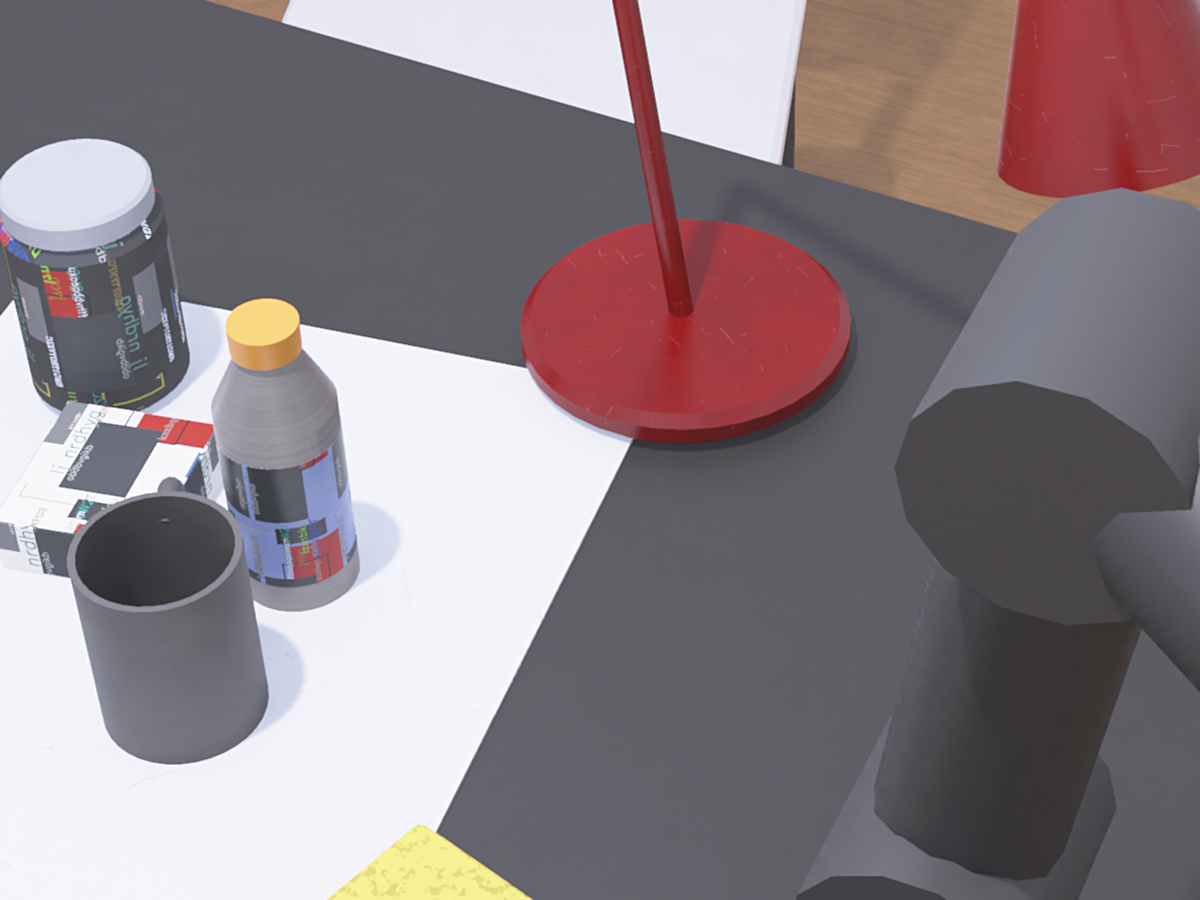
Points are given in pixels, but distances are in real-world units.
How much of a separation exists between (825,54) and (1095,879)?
211.2cm

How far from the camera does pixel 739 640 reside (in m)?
1.157

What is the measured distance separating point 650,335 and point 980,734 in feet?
1.549

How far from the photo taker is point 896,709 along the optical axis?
0.887 meters

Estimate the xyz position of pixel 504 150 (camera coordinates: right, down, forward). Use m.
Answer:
(-0.050, -0.157, 1.431)

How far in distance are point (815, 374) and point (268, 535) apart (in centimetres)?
27.2

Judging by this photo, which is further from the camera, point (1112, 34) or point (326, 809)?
point (326, 809)

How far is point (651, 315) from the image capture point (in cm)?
129.2

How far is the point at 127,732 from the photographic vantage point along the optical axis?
1.108 metres

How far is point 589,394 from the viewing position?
125.0cm

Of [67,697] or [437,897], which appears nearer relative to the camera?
[437,897]

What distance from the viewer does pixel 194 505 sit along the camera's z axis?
43.50 inches

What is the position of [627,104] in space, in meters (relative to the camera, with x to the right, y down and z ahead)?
(0.022, -0.279, 2.206)

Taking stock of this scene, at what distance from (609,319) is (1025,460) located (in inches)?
22.19

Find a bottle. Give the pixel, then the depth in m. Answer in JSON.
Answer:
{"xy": [284, 462], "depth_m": 1.120}

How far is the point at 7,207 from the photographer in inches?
47.76

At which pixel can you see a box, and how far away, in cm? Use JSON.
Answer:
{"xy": [98, 476], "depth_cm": 120.5}

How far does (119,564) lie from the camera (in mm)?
1118

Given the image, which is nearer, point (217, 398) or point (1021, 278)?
point (1021, 278)
